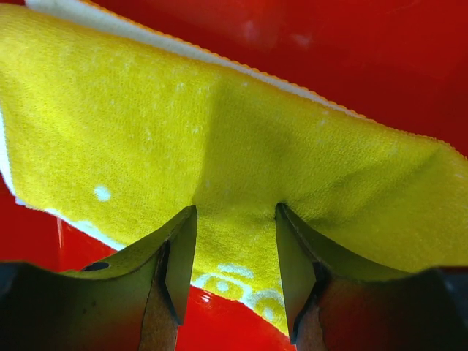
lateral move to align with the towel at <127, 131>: 4.7 centimeters to the left.
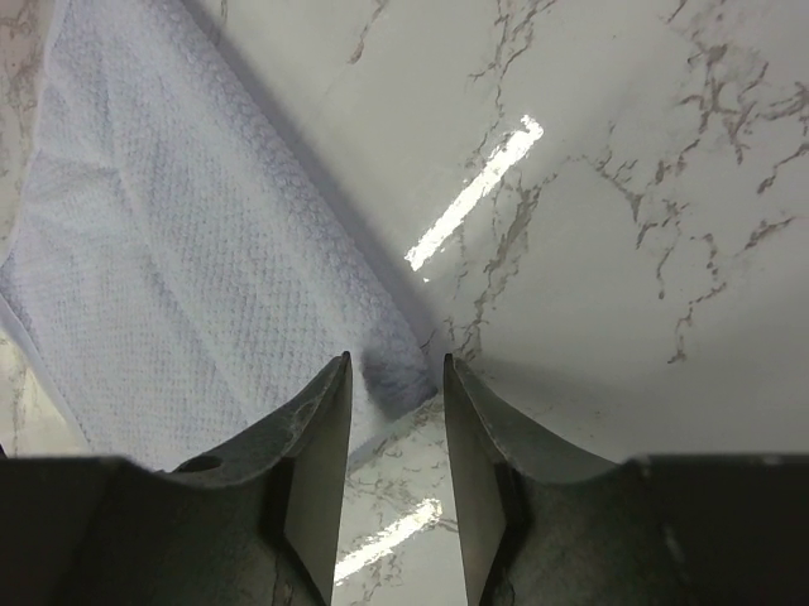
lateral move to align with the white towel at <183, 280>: 9.1 centimeters to the left.
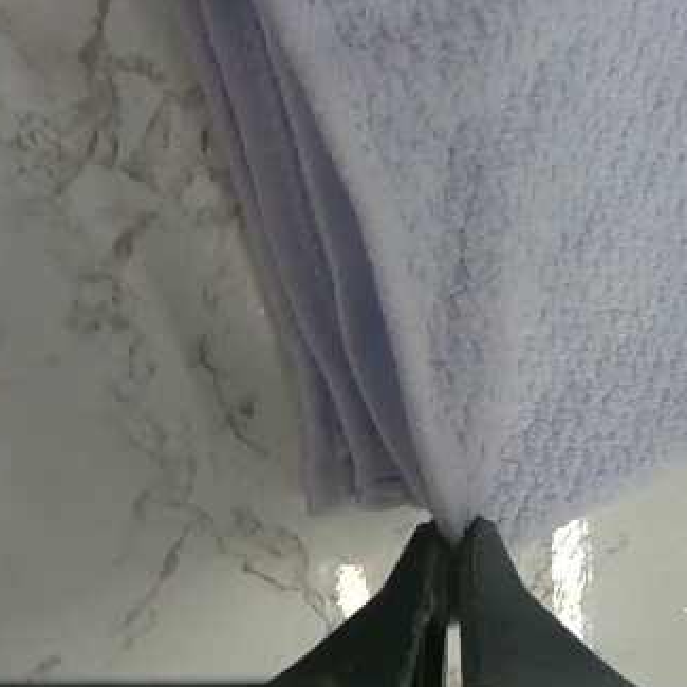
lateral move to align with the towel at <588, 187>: 2.5 centimeters to the right.
